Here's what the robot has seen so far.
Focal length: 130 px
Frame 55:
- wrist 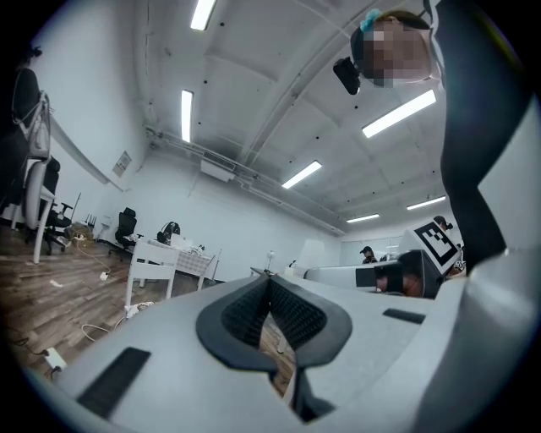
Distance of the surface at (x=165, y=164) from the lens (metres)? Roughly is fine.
3.0 metres
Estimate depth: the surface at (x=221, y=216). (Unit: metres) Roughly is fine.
3.6 metres
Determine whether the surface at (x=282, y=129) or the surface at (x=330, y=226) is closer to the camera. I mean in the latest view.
the surface at (x=282, y=129)
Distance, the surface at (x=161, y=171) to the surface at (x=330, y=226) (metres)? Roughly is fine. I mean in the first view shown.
6.3 metres
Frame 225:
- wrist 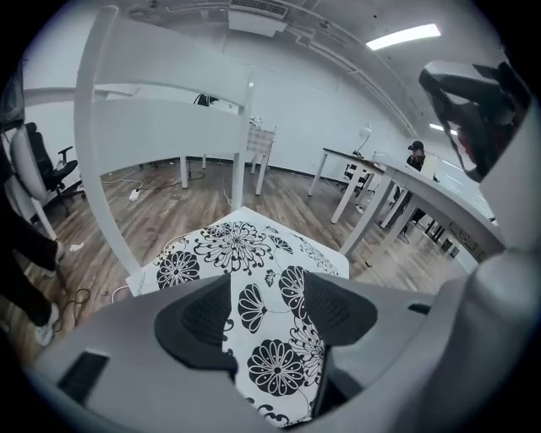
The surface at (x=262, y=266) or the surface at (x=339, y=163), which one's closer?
the surface at (x=262, y=266)
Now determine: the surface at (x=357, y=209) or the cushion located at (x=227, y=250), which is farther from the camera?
the surface at (x=357, y=209)
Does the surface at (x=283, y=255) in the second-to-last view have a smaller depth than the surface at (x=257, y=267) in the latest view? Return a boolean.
false
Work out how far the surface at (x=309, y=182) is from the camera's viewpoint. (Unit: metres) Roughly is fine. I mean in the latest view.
2.7 metres
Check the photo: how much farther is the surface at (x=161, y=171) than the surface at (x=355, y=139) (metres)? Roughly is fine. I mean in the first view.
0.6 metres
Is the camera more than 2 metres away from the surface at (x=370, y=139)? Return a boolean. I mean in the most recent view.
true
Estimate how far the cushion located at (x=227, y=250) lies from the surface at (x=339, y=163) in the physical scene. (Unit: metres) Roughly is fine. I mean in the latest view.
3.8 metres
